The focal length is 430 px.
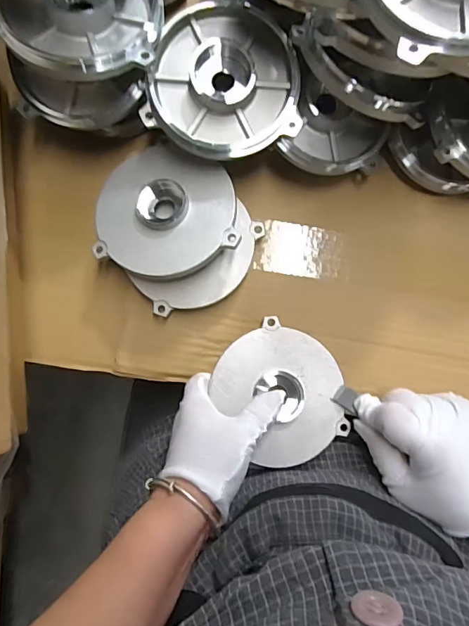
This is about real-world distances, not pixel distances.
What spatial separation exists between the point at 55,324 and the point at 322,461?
0.854 feet

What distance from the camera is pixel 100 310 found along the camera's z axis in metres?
0.383

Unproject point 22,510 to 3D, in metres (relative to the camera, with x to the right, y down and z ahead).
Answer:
(-0.522, 0.488, 1.067)

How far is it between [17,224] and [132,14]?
20.1 centimetres

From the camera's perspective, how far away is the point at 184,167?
1.135 ft

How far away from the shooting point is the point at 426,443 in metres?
0.289

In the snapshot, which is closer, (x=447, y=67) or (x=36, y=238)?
(x=447, y=67)

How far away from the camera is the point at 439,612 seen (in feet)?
0.581

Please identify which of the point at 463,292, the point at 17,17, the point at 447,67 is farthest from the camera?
the point at 463,292

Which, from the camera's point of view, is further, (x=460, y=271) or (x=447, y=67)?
(x=460, y=271)

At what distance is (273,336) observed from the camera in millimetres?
361

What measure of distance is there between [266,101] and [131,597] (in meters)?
0.343

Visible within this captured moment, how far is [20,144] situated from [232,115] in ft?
0.683

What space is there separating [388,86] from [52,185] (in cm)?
29.9

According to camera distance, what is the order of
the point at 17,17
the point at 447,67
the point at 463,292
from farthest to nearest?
the point at 463,292
the point at 17,17
the point at 447,67

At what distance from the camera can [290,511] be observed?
0.285m

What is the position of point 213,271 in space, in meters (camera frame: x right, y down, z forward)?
(-0.018, -0.035, 0.360)

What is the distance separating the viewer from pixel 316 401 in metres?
0.355

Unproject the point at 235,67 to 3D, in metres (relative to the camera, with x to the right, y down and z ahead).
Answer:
(0.001, -0.183, 0.315)

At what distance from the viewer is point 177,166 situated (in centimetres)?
34.7

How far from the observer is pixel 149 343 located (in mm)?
377

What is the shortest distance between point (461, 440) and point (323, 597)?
153mm

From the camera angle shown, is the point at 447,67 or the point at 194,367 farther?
the point at 194,367
